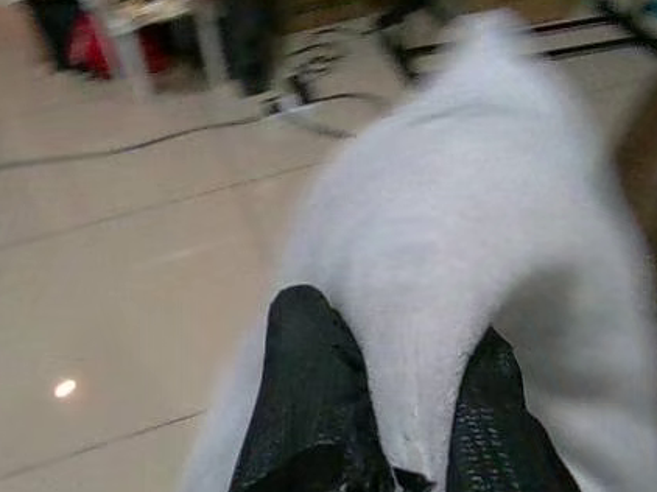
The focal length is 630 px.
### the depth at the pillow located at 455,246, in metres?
It's about 0.077 metres away.

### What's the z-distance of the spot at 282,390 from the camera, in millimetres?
65 millimetres from the camera.

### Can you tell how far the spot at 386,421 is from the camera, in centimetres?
It's roughly 6.3 centimetres from the lens.

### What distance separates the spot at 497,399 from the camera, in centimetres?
Its depth is about 6.3 centimetres.

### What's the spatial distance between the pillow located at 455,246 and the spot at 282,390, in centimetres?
approx 2.7 centimetres

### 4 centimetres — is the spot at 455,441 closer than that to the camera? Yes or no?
No

